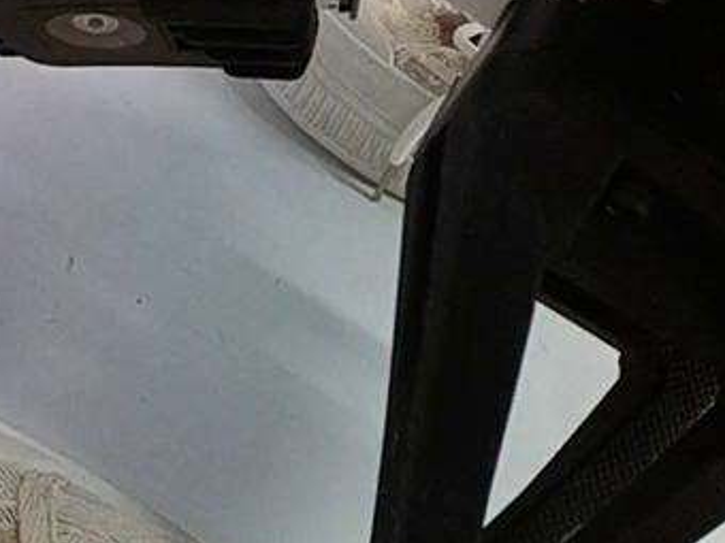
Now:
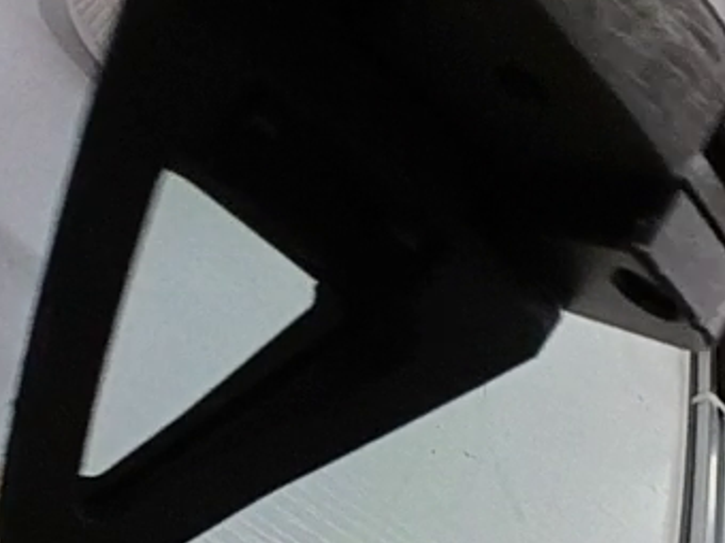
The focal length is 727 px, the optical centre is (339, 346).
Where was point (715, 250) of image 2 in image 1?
moved
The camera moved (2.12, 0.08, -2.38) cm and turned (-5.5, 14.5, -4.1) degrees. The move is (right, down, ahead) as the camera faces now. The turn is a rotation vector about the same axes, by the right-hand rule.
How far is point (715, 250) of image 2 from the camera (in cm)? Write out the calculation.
Match in image 1: it moved, so can't triangulate
Depth ≈ 6.4 cm
